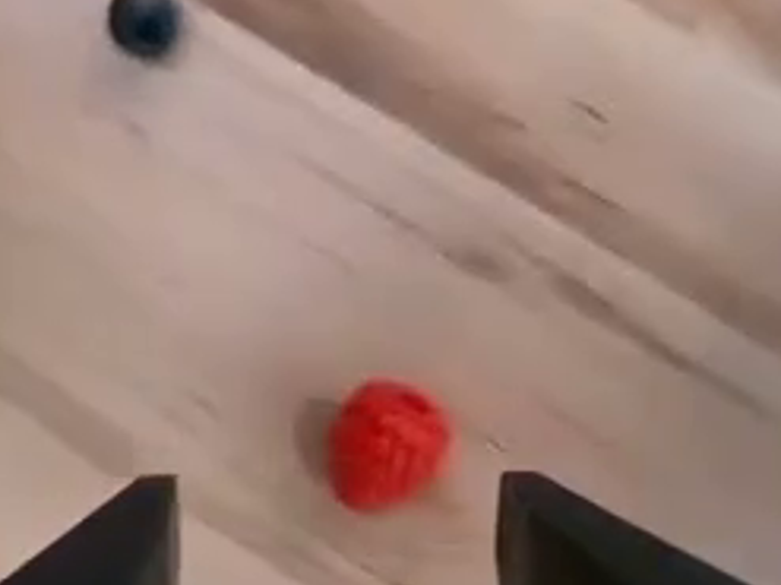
**Question:** Determine whether the red raspberry is narrower than 0.04 meters.
**Answer:** Yes

**Question:** How far does the dark blueberry near (143, 14) sit from the red raspberry near (390, 441)? Roughly is fine.
**Answer:** Roughly 0.10 meters

